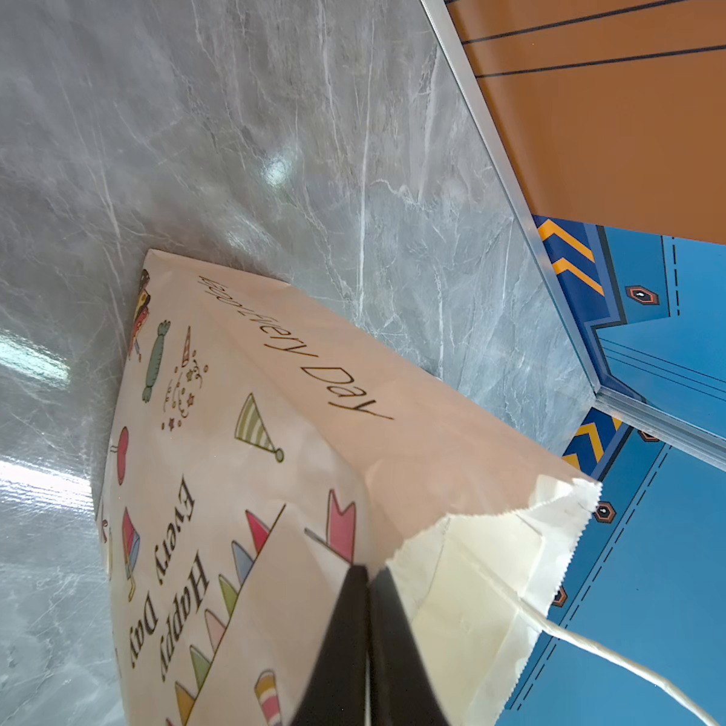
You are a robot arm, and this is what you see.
Self-check: in my camera frame, up or down to aim at the paper bag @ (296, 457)?
Answer:
up
I'm aiming for the paper bag: left or right from here?
Answer:
left
How far must the jaws travel forward to reach the level of the paper bag?
Answer:
2.5 cm
